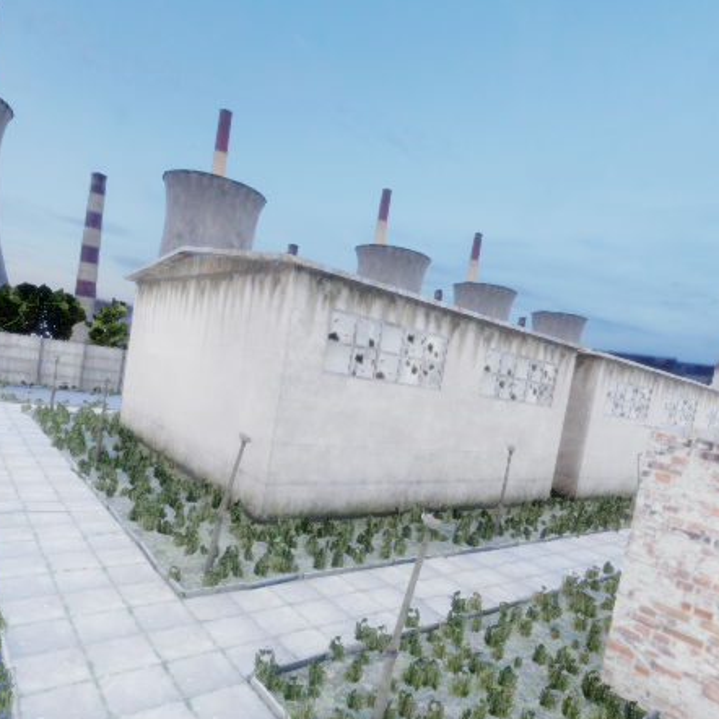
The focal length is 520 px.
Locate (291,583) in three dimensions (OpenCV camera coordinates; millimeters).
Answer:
(-1589, 5315, 11841)

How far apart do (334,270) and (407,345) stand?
1961 centimetres

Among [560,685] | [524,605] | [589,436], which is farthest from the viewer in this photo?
[589,436]

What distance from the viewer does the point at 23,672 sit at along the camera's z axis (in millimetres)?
7365

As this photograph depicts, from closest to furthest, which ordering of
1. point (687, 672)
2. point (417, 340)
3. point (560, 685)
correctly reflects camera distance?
point (687, 672) < point (560, 685) < point (417, 340)

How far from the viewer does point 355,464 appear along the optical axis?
698 inches

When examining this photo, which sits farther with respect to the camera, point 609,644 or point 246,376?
point 246,376

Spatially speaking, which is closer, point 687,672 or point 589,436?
point 687,672

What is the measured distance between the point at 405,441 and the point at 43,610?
12.6 metres

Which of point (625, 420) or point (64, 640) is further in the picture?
point (625, 420)

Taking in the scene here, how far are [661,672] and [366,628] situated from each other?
17.3 ft

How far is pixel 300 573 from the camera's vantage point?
40.9ft

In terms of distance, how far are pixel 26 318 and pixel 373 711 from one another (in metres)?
46.9

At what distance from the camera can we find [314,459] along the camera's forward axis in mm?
16668

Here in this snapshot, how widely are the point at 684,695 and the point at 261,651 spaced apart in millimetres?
7235

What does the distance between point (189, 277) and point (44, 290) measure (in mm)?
28812

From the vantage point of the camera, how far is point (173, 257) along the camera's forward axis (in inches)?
913

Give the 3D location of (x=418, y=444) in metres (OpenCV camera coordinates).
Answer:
(2.28, 3.33, 19.58)

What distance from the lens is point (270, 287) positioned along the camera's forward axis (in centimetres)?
1694

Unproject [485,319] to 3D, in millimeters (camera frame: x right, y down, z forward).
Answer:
(4991, -1471, 20704)

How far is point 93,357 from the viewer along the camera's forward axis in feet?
140

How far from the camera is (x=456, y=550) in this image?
51.4ft

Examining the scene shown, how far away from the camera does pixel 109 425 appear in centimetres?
2688
